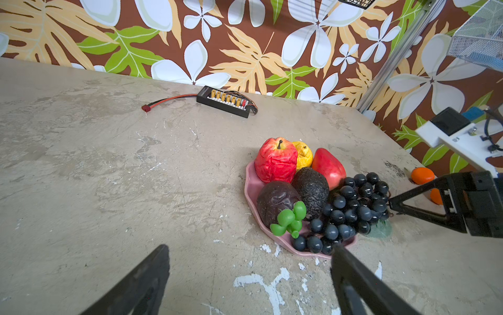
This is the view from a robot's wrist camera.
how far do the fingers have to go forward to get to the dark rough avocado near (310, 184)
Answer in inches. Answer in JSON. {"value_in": 6}
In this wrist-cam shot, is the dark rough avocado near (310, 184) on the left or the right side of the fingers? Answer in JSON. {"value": "right"}
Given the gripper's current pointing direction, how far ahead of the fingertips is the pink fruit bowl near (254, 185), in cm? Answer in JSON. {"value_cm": 18}
